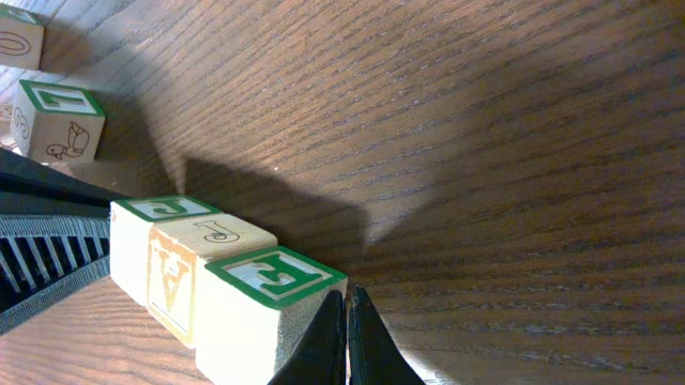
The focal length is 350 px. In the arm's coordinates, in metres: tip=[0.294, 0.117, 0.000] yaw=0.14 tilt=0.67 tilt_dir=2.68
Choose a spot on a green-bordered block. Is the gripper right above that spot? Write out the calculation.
Green-bordered block: pixel (136, 213)
Going straight down, the gripper lands at: (338, 318)
Error right in the image ≈ -0.070 m
Error up in the image ≈ 0.026 m
Image right, in the arm's axes = (cos(yaw), sin(yaw)) = (cos(0.14), sin(0.14)) = (0.990, 0.140)
Image up, in the arm's axes = (-sin(yaw), cos(yaw)) = (-0.140, 0.990)
Move = error right · image right + error up · image up = -0.070 · (0.990, 0.140) + 0.026 · (-0.140, 0.990) = (-0.073, 0.016) m
Goal = tip + move = (0.294, 0.117) + (-0.073, 0.016) = (0.221, 0.133) m
Length of the move = √((-0.073)² + 0.016²) = 0.075 m
Lined up (within 0.02 m)? 0.075 ≥ 0.02, so no
